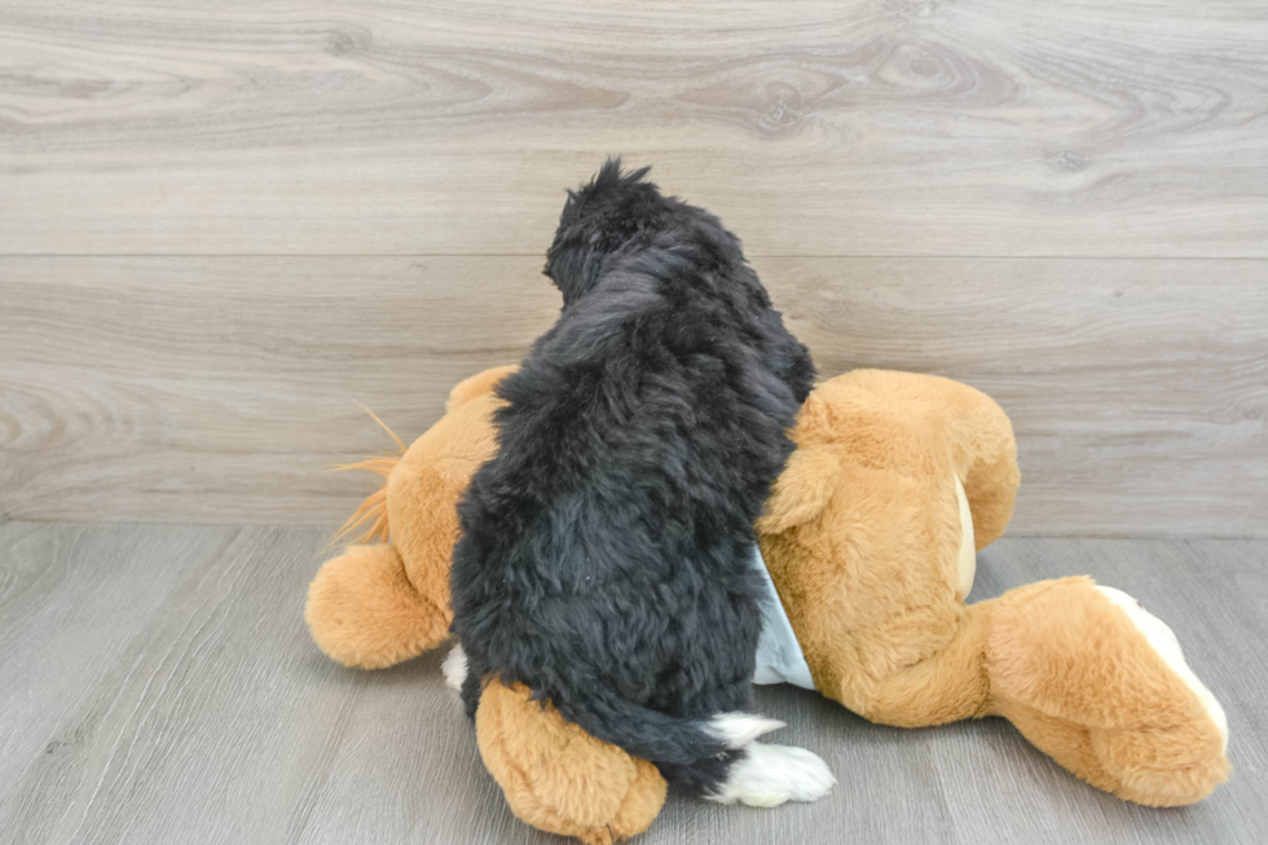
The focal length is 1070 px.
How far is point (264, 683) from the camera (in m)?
0.70
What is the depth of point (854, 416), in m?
0.62
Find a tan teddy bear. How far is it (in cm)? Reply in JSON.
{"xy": [836, 601], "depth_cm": 59.4}
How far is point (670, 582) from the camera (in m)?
0.54
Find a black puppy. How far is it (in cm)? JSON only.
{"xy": [641, 497], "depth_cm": 53.7}
